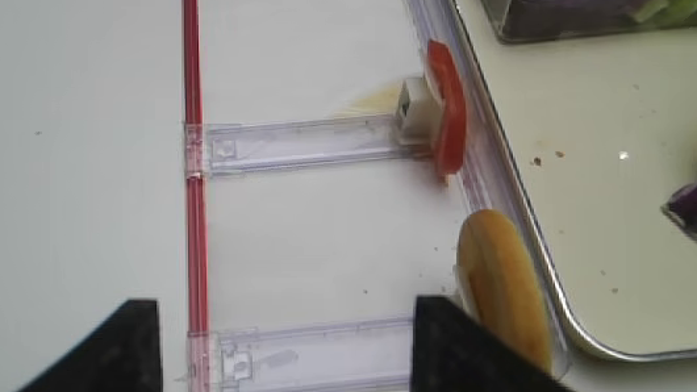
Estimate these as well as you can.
<question>Q: how far are the fingertips from the tray seen at (597, 291) (centimetres)? Roughly is fine.</question>
<answer>26 centimeters</answer>
